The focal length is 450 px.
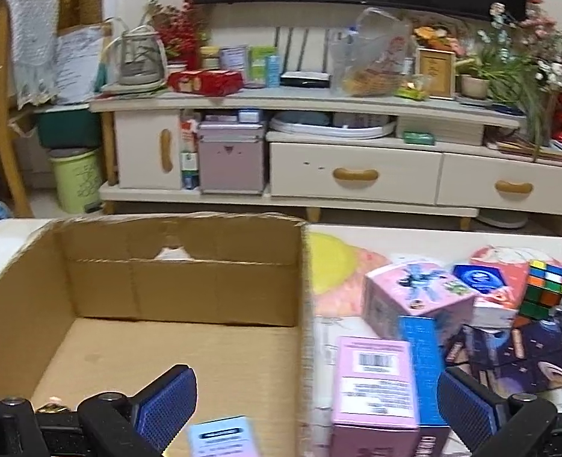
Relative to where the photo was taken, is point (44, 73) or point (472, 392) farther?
point (44, 73)

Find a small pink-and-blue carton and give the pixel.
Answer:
(228, 456)

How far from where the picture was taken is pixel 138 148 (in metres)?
1.304

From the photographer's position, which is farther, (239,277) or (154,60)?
(154,60)

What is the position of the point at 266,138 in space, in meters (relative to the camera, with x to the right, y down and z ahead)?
(-0.045, -0.261, 1.257)

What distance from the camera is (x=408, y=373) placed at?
0.686 feet

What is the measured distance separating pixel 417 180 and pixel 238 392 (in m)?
1.098

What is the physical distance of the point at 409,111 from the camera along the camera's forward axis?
1197 mm

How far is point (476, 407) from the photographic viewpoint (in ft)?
0.316

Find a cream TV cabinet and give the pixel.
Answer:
[344, 173]

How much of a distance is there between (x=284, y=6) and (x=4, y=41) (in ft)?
2.927

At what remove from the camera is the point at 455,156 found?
1.218 m

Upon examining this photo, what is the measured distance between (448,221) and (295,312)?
3.758 feet

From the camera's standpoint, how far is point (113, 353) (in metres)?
0.319

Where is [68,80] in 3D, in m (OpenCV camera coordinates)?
(-0.756, -0.528, 1.365)

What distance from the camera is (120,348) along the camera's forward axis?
323 millimetres

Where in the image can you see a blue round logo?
[485,284]

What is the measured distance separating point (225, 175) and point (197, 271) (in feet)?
3.258

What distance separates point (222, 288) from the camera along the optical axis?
13.09 inches

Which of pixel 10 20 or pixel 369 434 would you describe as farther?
pixel 10 20
